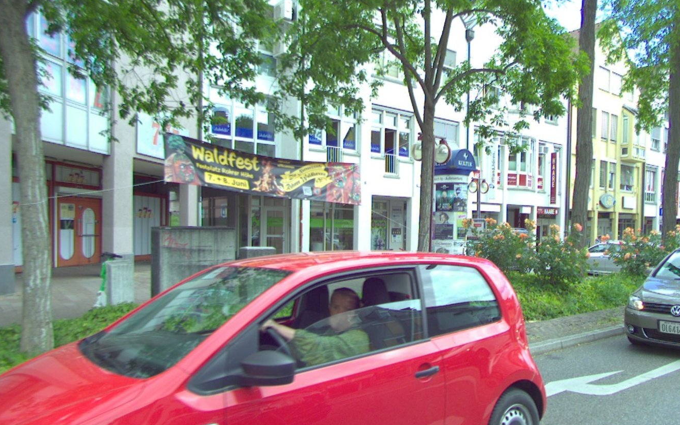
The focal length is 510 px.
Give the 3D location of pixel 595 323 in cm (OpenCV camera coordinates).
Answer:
(431, 181, 849)

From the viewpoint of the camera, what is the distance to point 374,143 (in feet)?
87.2

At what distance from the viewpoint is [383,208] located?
2643 cm

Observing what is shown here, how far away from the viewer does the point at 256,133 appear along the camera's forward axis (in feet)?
66.2

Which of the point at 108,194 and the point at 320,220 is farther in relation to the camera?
the point at 320,220

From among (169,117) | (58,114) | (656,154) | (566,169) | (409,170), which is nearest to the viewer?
(169,117)

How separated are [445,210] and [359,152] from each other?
7.03m

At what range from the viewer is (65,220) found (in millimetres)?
16376

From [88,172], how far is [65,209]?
1615 mm

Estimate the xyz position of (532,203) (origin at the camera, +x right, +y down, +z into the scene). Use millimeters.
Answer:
(11044, -517, 29268)

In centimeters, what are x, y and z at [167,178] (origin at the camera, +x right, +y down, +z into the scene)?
(-202, -38, 601)

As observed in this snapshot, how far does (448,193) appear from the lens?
15.9m

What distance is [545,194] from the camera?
31.0 meters

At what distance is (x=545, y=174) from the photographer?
3127cm

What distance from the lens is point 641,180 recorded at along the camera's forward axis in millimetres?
39409

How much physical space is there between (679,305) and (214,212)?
86.2 ft

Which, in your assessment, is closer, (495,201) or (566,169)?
(495,201)

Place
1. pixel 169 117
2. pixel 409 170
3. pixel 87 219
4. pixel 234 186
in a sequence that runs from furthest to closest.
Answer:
pixel 409 170, pixel 87 219, pixel 169 117, pixel 234 186

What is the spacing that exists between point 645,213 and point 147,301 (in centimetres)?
4402

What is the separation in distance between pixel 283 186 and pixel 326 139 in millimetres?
14293

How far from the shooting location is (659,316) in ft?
22.2

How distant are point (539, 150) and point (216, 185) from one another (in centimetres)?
2775

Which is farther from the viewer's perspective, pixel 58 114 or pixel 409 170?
pixel 409 170
